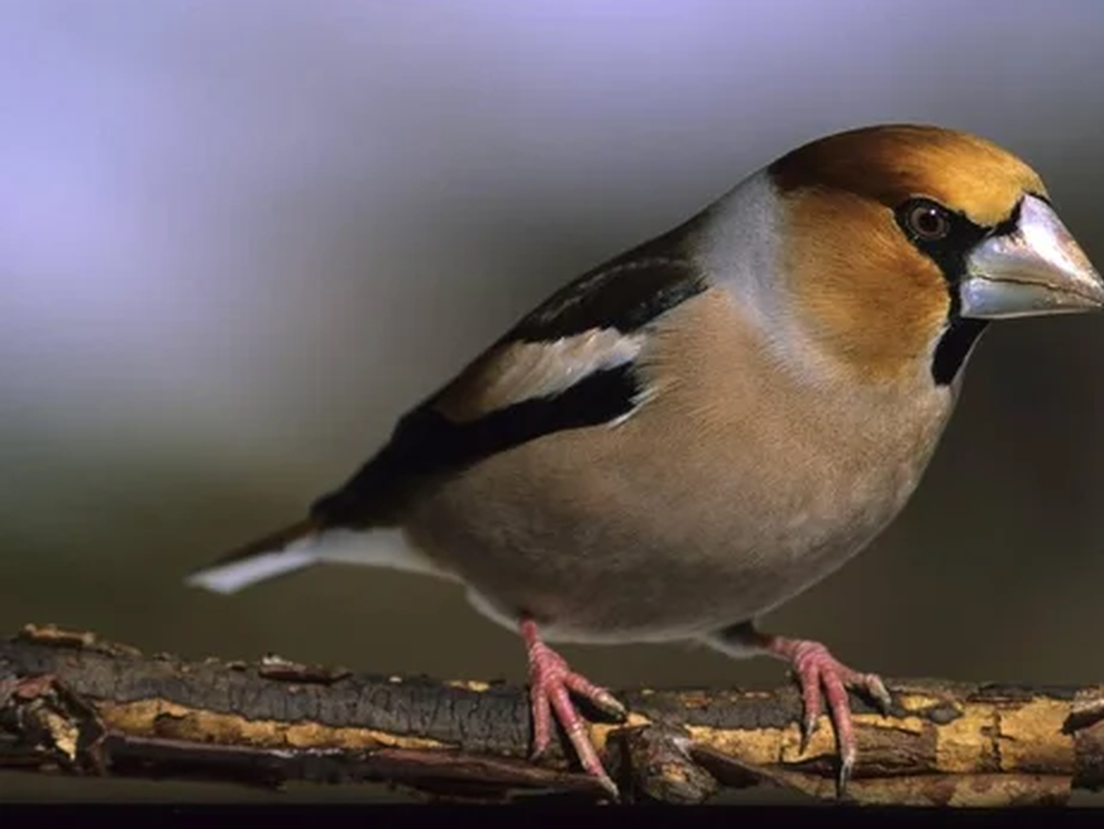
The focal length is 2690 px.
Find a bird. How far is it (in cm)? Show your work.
Position in the image: (710, 419)
Endpoints: (216, 591), (1047, 197)
Apparent size = √((1047 − 216)² + (591 − 197)²) = 920 px
Actual size ≈ 14.7 cm
Distance = focal length × actual size ÷ apparent size = 2690 × 14.7 ÷ 920 = 43.0 cm
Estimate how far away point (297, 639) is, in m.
0.579
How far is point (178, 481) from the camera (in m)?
0.589
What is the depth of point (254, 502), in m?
0.585
